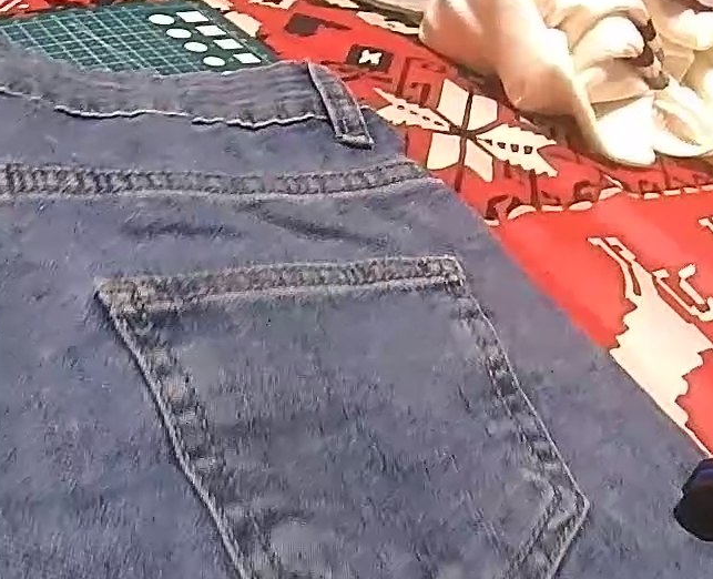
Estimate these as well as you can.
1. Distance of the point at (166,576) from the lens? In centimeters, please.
About 16.8 cm.
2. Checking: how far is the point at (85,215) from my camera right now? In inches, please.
About 9.1 in.
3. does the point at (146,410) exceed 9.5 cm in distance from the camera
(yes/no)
Yes.
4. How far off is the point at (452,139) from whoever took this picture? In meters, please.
About 0.397 m.
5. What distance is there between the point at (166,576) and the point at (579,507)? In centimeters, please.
About 11.7 cm.
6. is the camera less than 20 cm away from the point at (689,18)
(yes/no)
No.
